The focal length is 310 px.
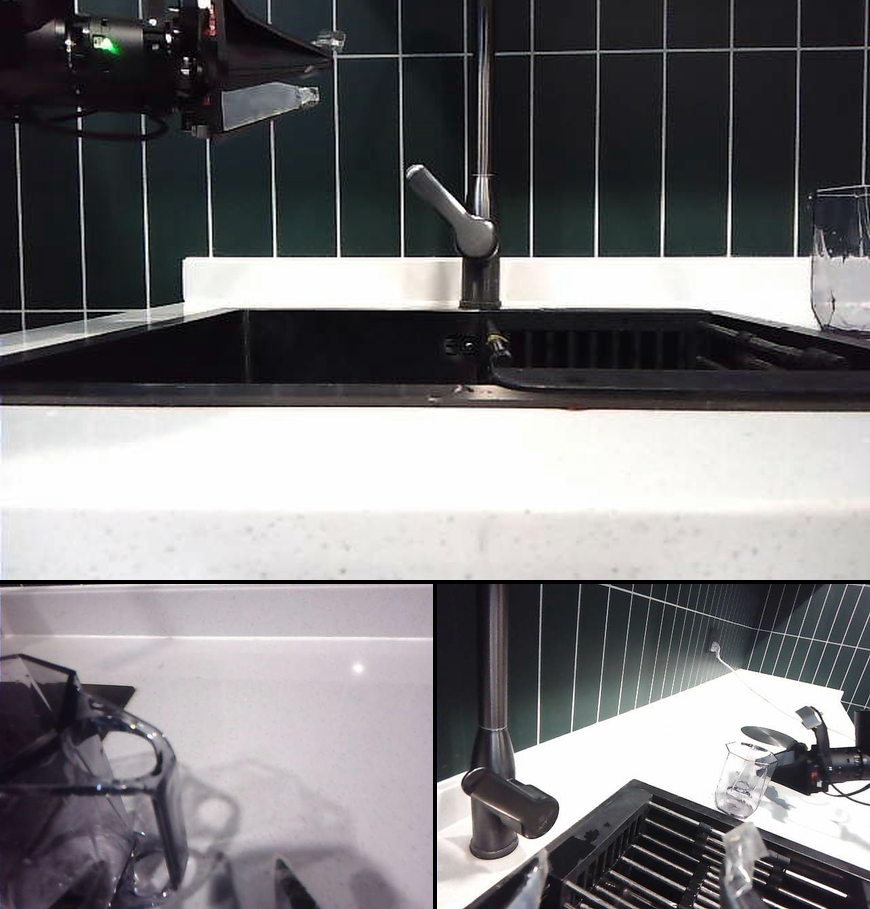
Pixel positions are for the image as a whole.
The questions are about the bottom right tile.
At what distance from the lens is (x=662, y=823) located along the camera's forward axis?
0.487 metres

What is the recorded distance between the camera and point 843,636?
166.6 centimetres

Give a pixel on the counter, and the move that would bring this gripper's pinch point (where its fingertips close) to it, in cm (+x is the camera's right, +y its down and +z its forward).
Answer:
(660,740), offset (1.2, -5.4, 64.3)

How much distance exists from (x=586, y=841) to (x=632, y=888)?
10.0 centimetres

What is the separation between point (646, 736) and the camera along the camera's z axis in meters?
0.752

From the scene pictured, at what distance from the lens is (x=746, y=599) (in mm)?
1423

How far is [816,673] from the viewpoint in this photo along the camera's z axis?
176.4 centimetres

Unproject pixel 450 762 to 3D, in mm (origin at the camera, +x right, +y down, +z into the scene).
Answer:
(-235, 17, 347)

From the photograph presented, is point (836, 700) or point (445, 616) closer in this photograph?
point (445, 616)

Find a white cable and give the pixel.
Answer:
(754,692)

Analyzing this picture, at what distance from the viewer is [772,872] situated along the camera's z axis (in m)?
0.424

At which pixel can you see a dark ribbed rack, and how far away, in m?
(667, 855), 0.476 m

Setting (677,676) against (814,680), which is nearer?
(677,676)

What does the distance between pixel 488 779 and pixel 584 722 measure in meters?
0.345

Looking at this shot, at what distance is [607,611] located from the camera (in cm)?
52.7

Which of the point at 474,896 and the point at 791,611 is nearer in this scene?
the point at 474,896

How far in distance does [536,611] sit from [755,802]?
0.409m

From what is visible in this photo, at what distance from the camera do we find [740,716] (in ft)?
3.543

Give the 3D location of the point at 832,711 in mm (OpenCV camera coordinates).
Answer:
(774, -159, 1381)

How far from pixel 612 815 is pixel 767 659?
67.48 inches
